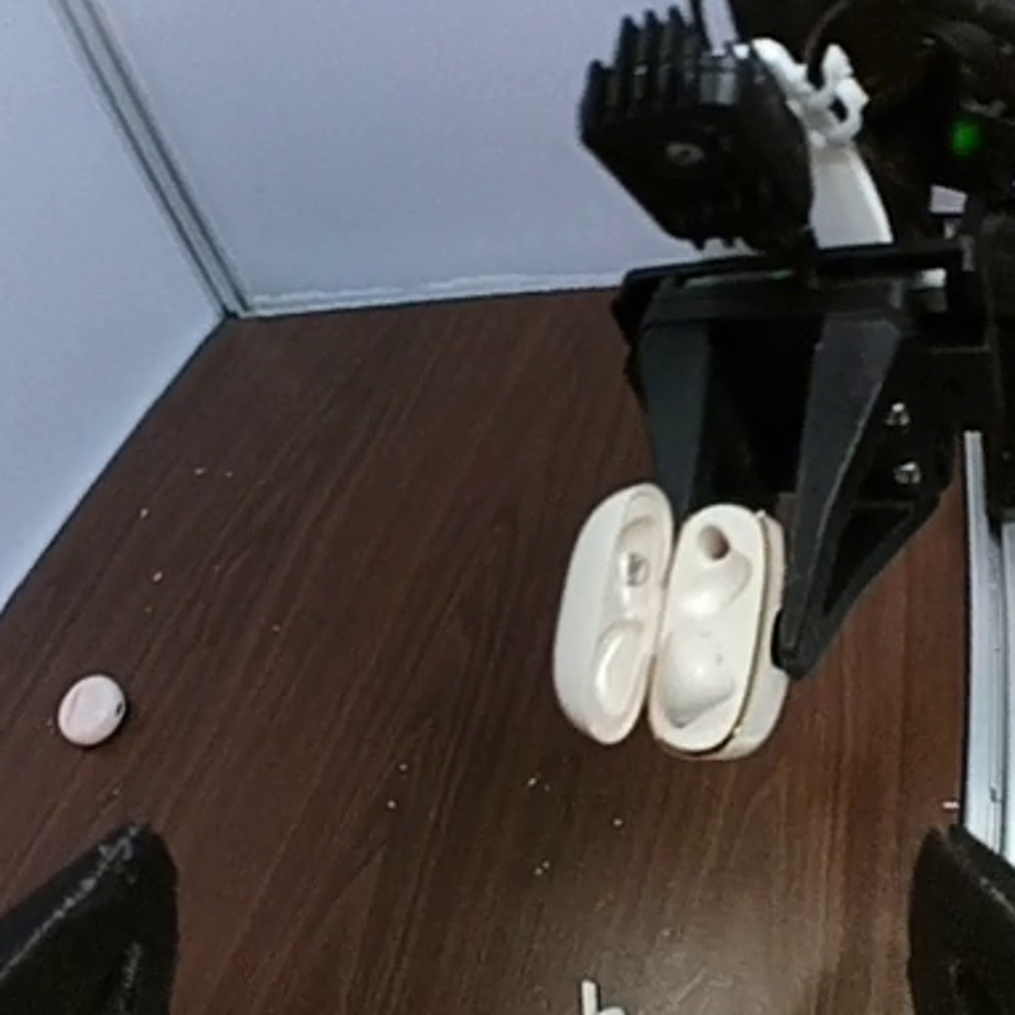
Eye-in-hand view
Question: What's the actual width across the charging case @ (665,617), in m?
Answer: Edge to edge, the charging case @ (665,617) spans 0.042 m.

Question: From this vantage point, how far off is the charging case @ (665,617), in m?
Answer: The estimated depth of the charging case @ (665,617) from the camera is 0.181 m.

